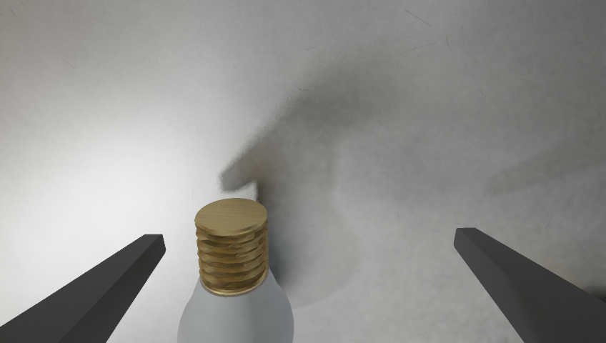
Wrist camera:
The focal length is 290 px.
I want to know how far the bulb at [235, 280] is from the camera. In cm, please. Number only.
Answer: 10
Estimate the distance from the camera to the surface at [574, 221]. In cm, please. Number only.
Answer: 12
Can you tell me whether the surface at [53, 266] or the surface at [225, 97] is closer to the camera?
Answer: surface at [225, 97]
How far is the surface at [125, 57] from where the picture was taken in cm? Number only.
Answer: 11
